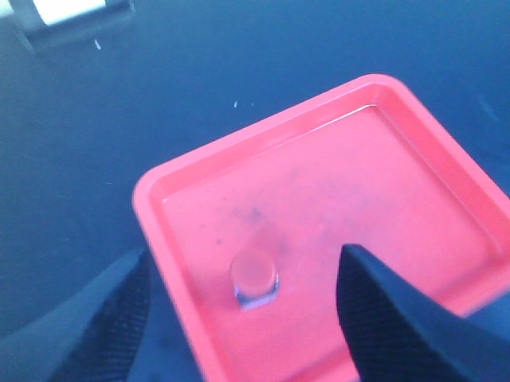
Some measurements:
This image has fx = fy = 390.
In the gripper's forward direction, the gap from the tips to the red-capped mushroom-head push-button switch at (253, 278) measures 6 inches.
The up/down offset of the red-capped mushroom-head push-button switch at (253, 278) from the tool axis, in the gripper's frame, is 5 inches down.
